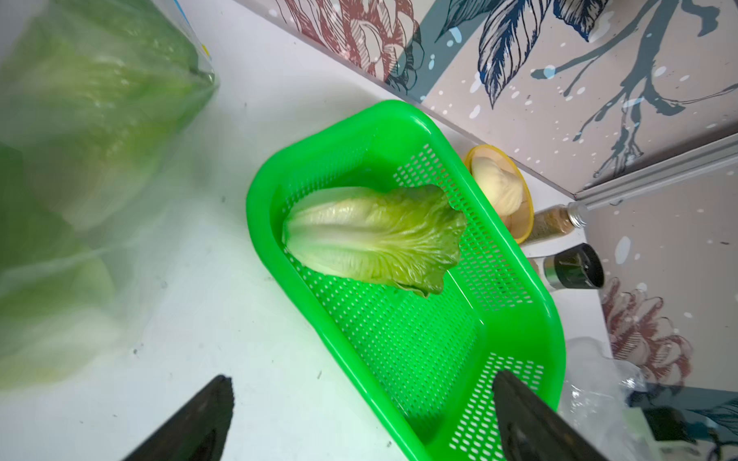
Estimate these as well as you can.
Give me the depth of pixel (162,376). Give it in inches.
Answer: 8.7 in.
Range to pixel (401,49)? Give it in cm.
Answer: 46.9 cm.
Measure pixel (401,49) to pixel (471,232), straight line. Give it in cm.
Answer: 31.6 cm.
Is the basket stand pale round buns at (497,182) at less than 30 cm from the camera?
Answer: No.
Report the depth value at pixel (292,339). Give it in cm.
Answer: 28.2 cm.
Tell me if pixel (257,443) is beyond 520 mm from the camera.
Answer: No.
